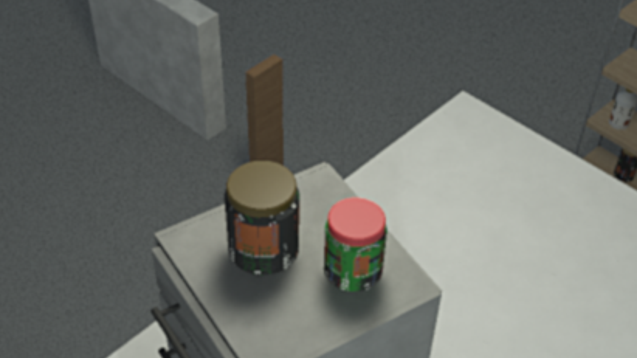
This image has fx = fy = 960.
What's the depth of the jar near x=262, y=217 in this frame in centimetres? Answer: 110.9
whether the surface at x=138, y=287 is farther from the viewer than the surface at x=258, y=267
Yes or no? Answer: Yes.
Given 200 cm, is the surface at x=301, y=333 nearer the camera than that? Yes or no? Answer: Yes.
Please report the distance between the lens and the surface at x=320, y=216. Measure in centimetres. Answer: 125.5
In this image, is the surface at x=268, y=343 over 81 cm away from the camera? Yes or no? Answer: Yes.
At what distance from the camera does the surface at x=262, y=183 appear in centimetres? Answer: 112.7
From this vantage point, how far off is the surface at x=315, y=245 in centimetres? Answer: 121.9
